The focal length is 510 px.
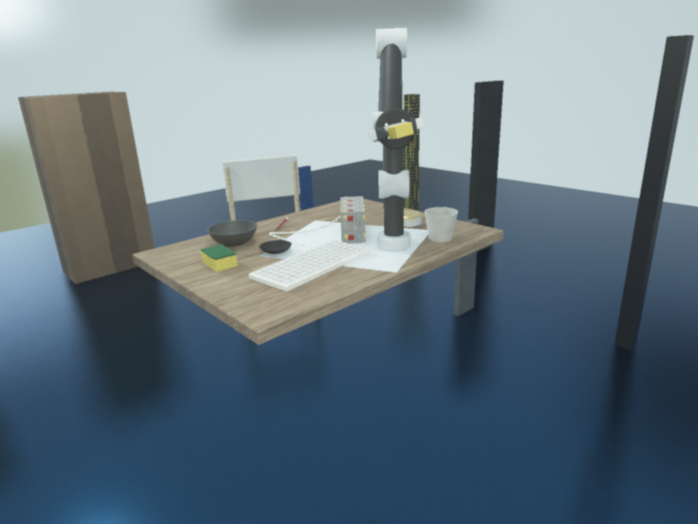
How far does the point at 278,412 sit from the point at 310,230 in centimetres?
91.6

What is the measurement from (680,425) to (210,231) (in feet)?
6.094

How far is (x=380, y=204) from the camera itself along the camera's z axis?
180.5 centimetres

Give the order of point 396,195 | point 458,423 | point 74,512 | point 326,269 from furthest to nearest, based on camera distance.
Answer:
point 458,423 → point 74,512 → point 396,195 → point 326,269

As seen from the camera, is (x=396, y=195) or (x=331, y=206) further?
(x=331, y=206)

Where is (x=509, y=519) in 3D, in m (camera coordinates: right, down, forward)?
(0.492, 0.790, 1.565)

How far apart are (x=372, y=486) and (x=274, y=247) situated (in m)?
0.895

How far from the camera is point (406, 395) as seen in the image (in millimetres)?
2170

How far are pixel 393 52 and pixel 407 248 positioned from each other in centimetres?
49.2

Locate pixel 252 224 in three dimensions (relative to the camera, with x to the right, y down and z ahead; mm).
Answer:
(-282, -111, 1490)

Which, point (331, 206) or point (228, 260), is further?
point (331, 206)

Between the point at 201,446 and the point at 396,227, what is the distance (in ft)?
3.902

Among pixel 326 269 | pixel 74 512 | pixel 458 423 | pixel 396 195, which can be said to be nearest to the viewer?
pixel 326 269

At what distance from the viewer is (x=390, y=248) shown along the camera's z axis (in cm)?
134.5

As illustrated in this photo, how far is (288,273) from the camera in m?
1.188

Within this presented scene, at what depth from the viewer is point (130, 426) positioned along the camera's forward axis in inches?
80.54

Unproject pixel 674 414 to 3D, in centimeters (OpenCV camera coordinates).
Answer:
(127.0, 59.5, 199.0)

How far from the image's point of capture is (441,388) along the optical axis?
2.207 meters

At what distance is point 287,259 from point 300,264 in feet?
0.157

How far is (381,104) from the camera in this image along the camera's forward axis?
121.8 centimetres

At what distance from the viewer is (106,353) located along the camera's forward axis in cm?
259.4

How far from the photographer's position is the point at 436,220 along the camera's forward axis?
1375 millimetres
